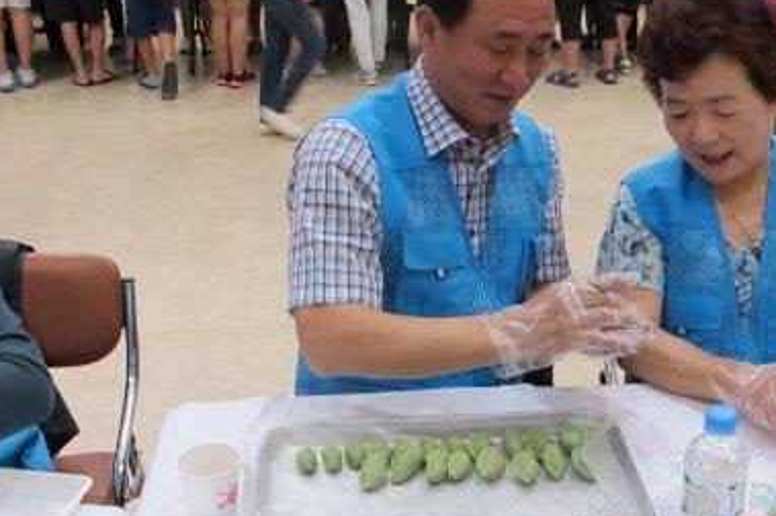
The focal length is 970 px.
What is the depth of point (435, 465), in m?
1.327
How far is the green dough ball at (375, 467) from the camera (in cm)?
131.4
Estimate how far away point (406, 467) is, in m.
1.327
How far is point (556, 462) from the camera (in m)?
1.356
